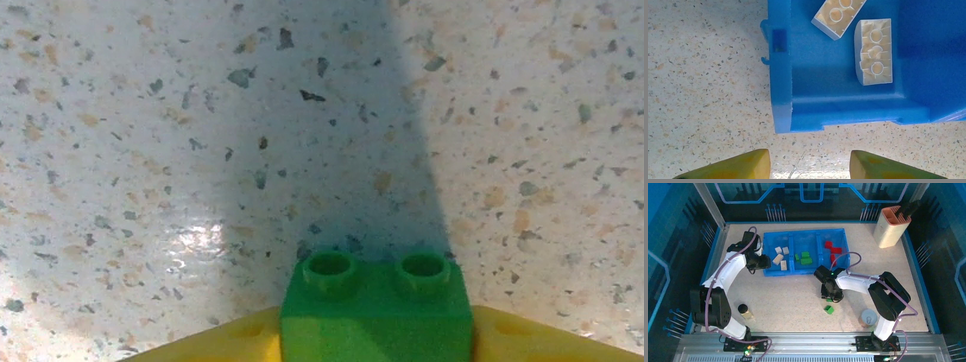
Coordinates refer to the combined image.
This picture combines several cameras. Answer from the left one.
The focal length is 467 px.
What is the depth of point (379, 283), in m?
0.08
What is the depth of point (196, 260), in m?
0.09
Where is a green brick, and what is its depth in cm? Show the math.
Location: (372, 326)
Endpoints: (282, 344), (471, 344)
Size in pixels = 471 − 282 = 189 px
Actual size ≈ 3.1 cm
Depth = focal length × actual size / size in pixels = 467 × 3.1 / 189 = 7.7 cm
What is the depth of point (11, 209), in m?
0.09
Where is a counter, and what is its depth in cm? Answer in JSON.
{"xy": [465, 47], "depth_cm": 7.4}
